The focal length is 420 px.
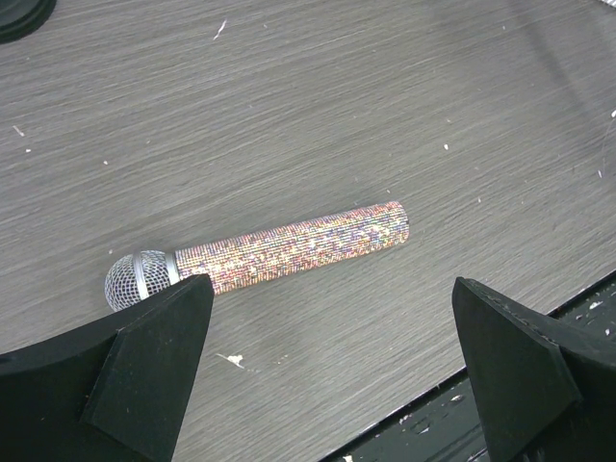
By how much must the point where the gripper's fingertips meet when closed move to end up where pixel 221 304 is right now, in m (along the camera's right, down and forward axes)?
(-0.076, 0.040, 0.187)

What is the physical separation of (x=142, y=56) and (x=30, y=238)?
0.175 metres

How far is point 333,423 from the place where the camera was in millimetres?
331

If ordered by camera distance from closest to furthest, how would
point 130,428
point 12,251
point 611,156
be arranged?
1. point 130,428
2. point 12,251
3. point 611,156

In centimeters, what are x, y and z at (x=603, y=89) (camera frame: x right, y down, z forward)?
(34.4, -16.6, 45.7)

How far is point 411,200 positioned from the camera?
1.258 ft

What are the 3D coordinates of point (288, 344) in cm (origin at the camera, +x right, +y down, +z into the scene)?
(-1.5, 9.1, 33.8)

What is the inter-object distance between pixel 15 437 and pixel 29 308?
29.8 cm

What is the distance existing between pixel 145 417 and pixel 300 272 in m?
0.254

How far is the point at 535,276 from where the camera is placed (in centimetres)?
38.9

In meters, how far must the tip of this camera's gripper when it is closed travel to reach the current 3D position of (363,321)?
0.215

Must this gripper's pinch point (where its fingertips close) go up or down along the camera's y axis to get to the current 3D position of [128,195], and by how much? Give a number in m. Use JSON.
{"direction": "up", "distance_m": 0.047}

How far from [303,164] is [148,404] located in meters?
0.291

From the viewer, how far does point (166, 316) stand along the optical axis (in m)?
0.112

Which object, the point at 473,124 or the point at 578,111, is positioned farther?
the point at 578,111

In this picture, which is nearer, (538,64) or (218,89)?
(218,89)

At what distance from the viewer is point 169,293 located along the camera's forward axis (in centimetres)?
12.4

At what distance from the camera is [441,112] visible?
1.344 ft

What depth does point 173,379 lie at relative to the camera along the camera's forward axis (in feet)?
0.386

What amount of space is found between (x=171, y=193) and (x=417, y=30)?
0.298m

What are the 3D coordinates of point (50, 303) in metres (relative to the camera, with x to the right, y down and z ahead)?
(-0.187, 0.053, 0.316)

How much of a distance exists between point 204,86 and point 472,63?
0.277 meters

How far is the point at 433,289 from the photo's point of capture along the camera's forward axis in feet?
1.210

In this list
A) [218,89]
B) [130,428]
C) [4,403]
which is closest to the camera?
[4,403]

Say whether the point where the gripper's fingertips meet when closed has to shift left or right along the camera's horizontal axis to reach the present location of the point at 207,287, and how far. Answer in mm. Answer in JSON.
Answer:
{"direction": "left", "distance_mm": 43}

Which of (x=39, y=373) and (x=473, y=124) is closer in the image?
(x=39, y=373)

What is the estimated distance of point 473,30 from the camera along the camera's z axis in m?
0.440
